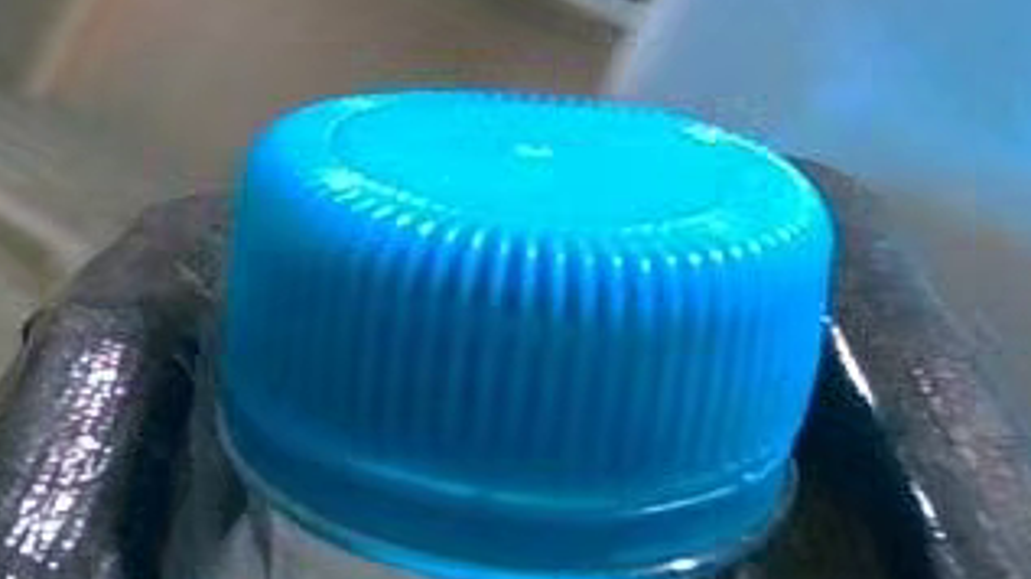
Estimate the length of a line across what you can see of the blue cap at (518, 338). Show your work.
Real span ≈ 3.0 cm
Endpoints: (224, 306), (816, 372)
Apparent span = √((816 - 224)² + (372 - 306)²) = 596 px
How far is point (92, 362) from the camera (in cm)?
6.7
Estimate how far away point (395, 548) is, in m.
0.063
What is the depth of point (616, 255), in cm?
5.9
